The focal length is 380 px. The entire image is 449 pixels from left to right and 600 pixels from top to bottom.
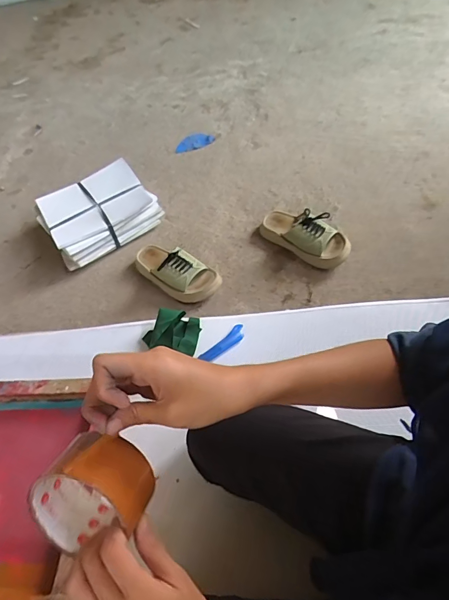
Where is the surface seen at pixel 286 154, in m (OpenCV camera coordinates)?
(0.194, -0.453, 1.199)

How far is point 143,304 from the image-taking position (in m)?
0.920

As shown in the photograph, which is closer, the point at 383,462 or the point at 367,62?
the point at 383,462

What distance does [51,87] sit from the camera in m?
1.666

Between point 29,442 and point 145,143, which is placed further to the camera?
point 145,143

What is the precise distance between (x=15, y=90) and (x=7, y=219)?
0.884 meters

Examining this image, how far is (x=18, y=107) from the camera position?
5.257ft

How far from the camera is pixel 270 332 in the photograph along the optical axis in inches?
31.29

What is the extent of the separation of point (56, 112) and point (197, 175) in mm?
753

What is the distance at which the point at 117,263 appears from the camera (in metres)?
1.015

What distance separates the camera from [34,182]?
4.227ft

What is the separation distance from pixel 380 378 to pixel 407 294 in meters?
0.578

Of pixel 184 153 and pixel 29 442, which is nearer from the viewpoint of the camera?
pixel 29 442

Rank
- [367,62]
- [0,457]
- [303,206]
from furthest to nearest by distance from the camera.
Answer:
1. [367,62]
2. [303,206]
3. [0,457]

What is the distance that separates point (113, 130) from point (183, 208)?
19.07 inches

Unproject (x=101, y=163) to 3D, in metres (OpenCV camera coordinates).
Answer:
(-0.409, -0.452, 1.274)

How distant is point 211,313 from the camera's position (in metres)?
0.894

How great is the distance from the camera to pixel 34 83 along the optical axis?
1.703 metres

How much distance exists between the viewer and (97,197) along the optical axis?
1058 mm

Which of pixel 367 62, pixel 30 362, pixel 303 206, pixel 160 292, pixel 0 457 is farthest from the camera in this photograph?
pixel 367 62

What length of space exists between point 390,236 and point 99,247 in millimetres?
746

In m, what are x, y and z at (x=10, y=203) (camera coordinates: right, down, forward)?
(-0.680, -0.305, 1.222)

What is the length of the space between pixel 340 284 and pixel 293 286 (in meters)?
0.105
